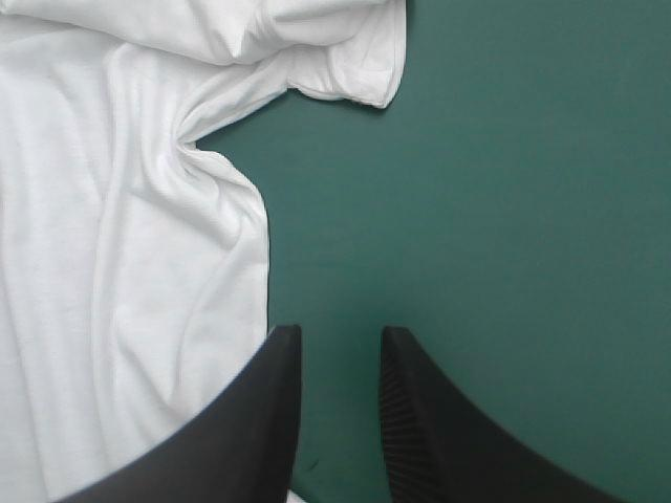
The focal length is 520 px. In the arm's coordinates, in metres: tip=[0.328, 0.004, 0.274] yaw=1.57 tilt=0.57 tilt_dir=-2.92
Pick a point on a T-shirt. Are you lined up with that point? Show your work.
T-shirt: pixel (133, 230)
Going straight down, the gripper lands at: (379, 344)
Offset right in the image ~ -0.156 m
Offset up in the image ~ 0.069 m
Image right, in the arm's axes = (cos(yaw), sin(yaw)) = (cos(1.57), sin(1.57)) = (0.001, 1.000)
Image up, in the arm's axes = (-sin(yaw), cos(yaw)) = (-1.000, 0.001)
Move = offset right * image right + offset up * image up = -0.156 * (0.001, 1.000) + 0.069 * (-1.000, 0.001) = (-0.069, -0.156) m
Target = tip + move = (0.328, 0.004) + (-0.069, -0.156) = (0.259, -0.152) m
Length of the move = sqrt((-0.069)**2 + (-0.156)**2) = 0.171 m
Lined up (within 0.02 m)? 0.171 >= 0.02, so no
